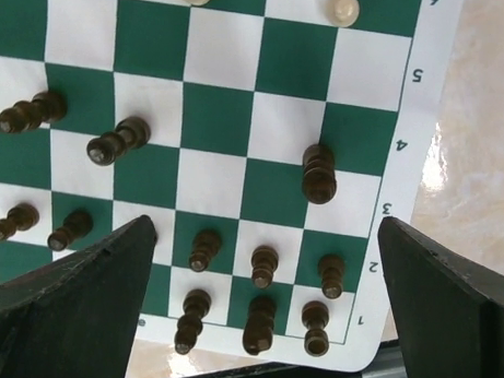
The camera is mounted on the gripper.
The board at (x=239, y=80) lies roughly 0.098 metres from the fingertips.
